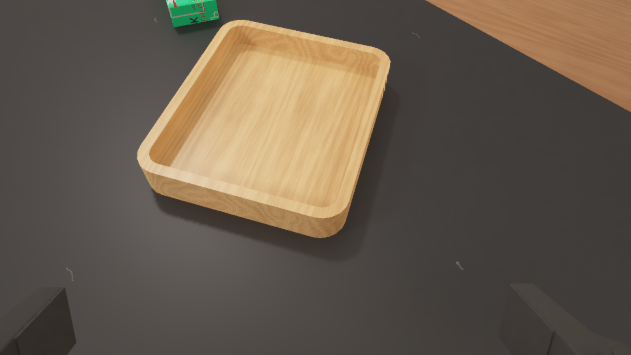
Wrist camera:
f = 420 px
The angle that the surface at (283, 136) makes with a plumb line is 90°.
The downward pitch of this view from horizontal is 54°.
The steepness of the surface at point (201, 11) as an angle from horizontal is 90°.
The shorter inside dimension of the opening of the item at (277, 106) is 8.9 cm.
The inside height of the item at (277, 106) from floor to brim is 1.3 cm.
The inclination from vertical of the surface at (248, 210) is 0°.
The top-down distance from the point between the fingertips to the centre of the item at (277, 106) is 12.4 cm.
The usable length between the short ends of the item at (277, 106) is 10.5 cm.
